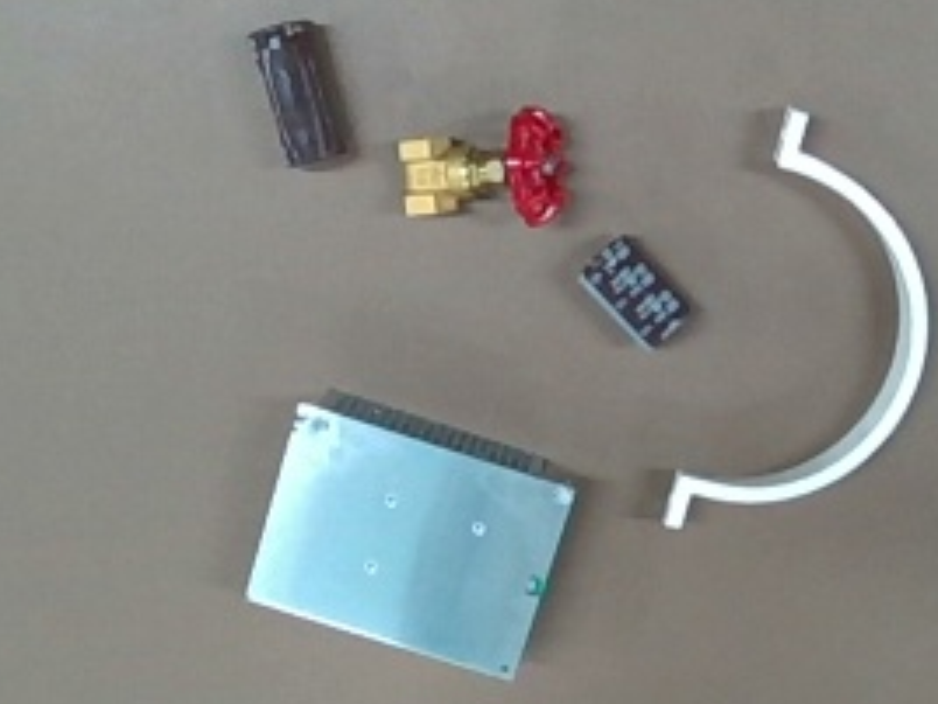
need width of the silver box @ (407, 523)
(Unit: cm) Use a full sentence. Width-wise, the silver box @ (407, 523) comes in at 12.8 cm.
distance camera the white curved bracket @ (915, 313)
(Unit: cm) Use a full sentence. In camera coordinates, the white curved bracket @ (915, 313) has a depth of 60.8 cm.
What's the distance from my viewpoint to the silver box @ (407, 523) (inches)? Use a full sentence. The z-distance from the camera to the silver box @ (407, 523) is 24.2 in.
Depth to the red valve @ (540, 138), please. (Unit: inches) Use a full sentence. Seen from the camera, the red valve @ (540, 138) lies at a depth of 23.1 in.
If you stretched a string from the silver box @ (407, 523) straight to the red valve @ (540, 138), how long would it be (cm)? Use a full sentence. distance from the silver box @ (407, 523) to the red valve @ (540, 138) is roughly 18.3 cm
